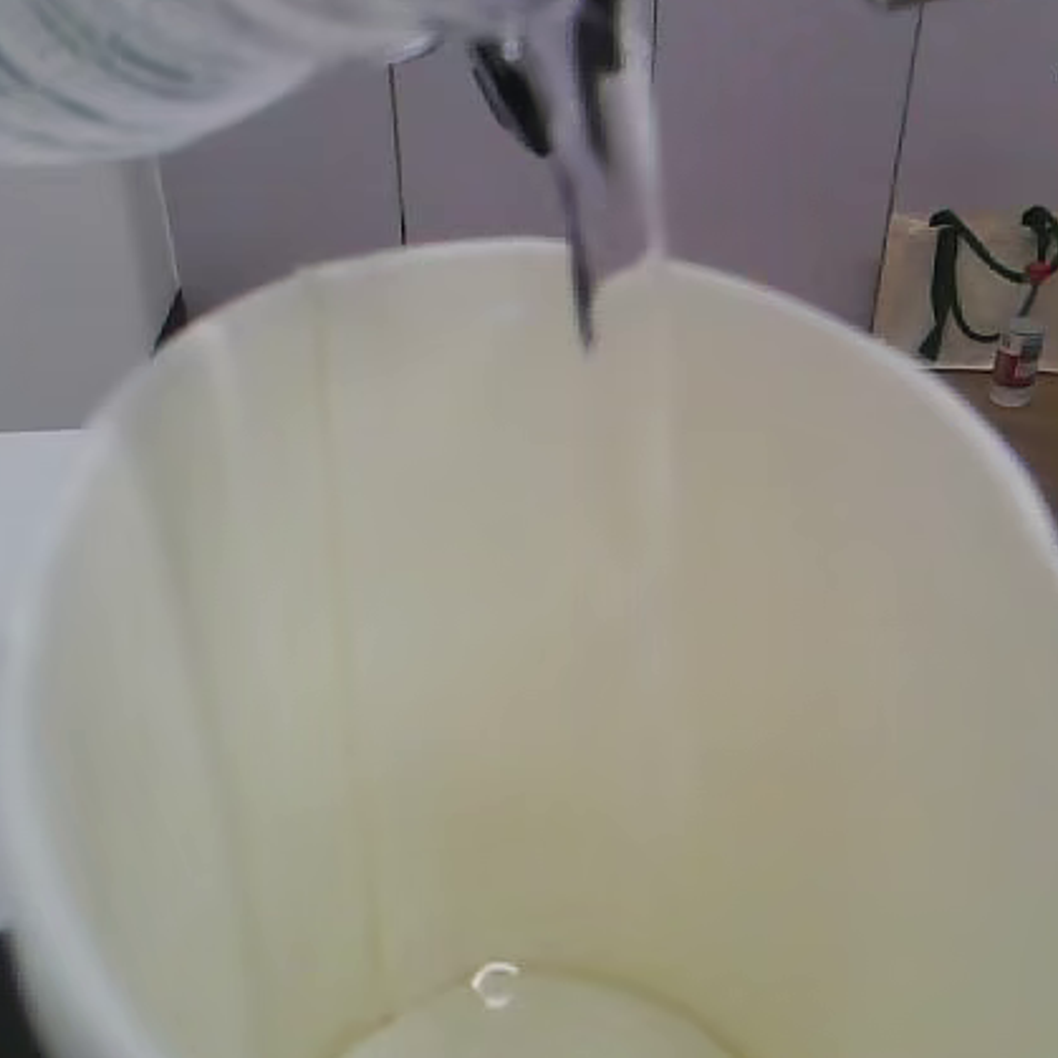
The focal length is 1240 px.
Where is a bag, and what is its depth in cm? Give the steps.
Pixel: (955, 286)
Opposite edges: (987, 368), (991, 216)
Size in the image = √((991 − 987)² + (368 − 216)²) = 152 px
Actual size ≈ 24.4 cm
Depth = focal length × actual size ÷ size in the image = 1240 × 24.4 ÷ 152 = 199.1 cm
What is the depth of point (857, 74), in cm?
192.1
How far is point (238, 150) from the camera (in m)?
1.94
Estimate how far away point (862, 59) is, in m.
1.91
